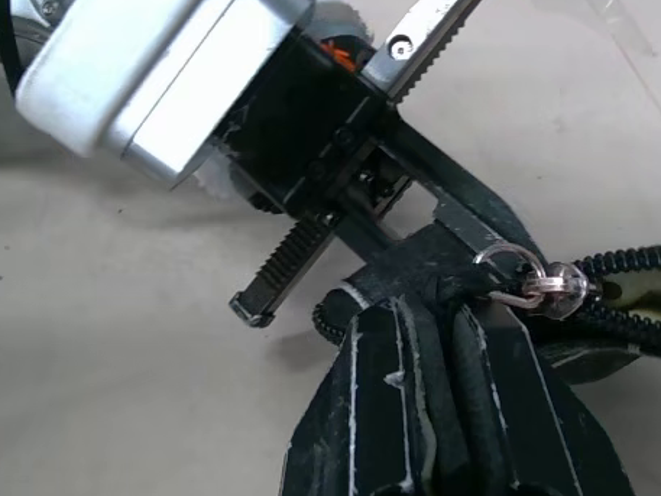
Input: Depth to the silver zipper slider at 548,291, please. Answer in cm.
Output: It's about 9.5 centimeters away.
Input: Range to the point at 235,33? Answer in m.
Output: It's about 0.100 meters away.
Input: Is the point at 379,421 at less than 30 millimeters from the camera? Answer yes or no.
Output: No.
